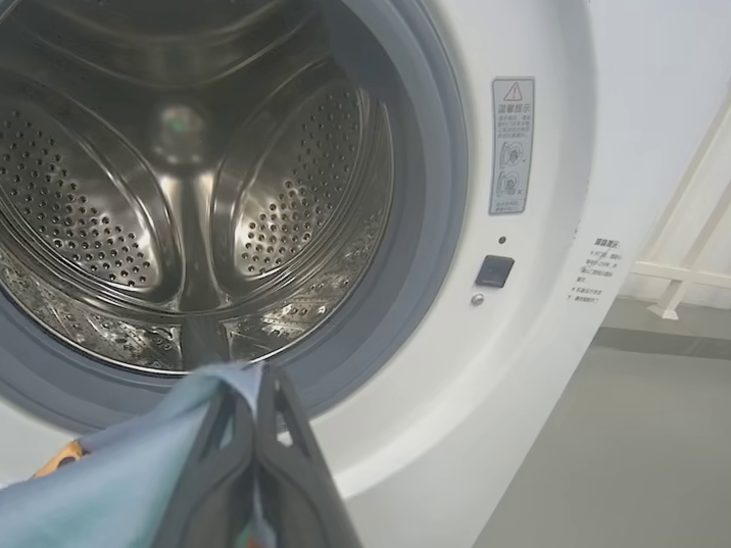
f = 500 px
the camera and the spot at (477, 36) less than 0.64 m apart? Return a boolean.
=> True
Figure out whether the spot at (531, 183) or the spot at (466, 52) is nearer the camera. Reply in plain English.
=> The spot at (466, 52) is closer to the camera.
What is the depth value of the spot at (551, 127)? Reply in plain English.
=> About 0.321 m from the camera.
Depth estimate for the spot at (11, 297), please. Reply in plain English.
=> I'd say 0.317 m.
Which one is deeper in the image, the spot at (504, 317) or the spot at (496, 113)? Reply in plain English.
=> The spot at (504, 317).
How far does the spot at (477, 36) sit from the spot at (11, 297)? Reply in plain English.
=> Estimated: 0.342 m.
